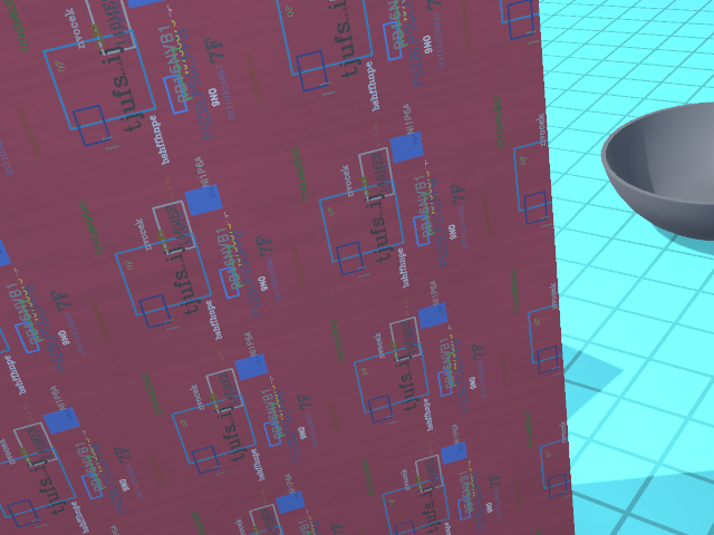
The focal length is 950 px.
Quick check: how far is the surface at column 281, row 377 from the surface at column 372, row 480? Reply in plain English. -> The surface at column 281, row 377 and the surface at column 372, row 480 sit about 0.057 metres from each other.
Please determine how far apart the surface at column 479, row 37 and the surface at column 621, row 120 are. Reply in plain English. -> The distance of the surface at column 479, row 37 from the surface at column 621, row 120 is about 0.504 metres.
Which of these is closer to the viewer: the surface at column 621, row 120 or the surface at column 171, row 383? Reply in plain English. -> The nearer to the camera, of the surface at column 621, row 120 and the surface at column 171, row 383, is the surface at column 171, row 383.
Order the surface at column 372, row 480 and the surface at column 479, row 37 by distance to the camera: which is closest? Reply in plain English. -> Of the surface at column 372, row 480 and the surface at column 479, row 37, the camera is closer to the surface at column 479, row 37.
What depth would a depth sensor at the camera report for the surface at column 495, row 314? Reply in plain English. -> Seen from the camera, the surface at column 495, row 314 lies at a depth of 0.306 metres.
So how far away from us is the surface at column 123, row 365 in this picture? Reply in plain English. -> From the lens, the surface at column 123, row 365 is about 0.282 metres away.
